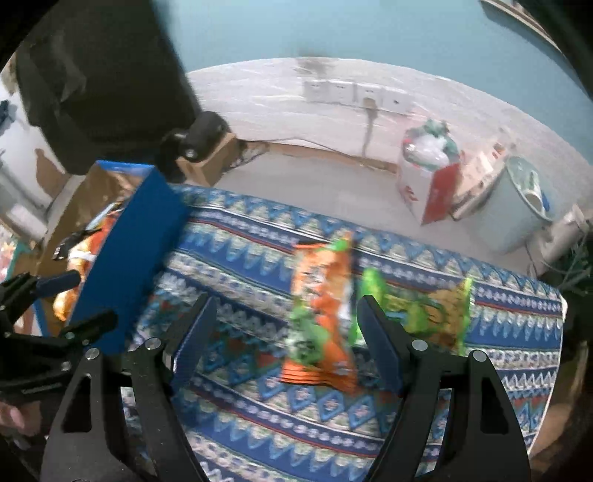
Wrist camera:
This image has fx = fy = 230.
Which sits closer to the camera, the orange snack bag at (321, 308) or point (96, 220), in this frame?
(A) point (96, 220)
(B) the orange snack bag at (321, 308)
B

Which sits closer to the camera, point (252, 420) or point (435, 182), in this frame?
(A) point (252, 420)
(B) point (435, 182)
A

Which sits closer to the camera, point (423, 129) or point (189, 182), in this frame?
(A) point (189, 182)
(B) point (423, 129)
B

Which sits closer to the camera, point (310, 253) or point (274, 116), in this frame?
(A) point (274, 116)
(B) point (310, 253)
B

